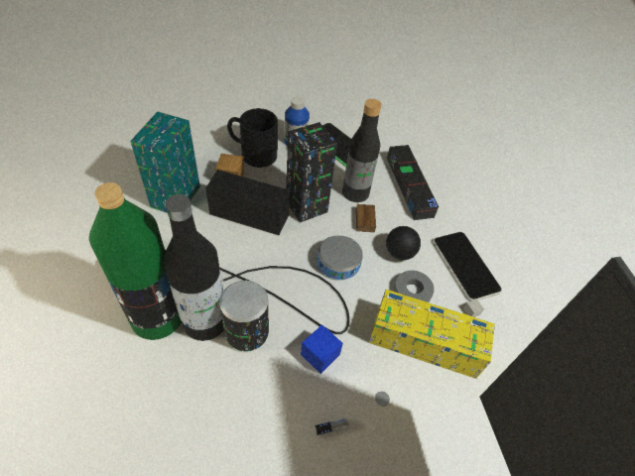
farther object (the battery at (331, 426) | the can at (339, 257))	The can
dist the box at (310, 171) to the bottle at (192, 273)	12.5 inches
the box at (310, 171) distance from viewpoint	34.2 inches
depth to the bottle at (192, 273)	25.6 inches
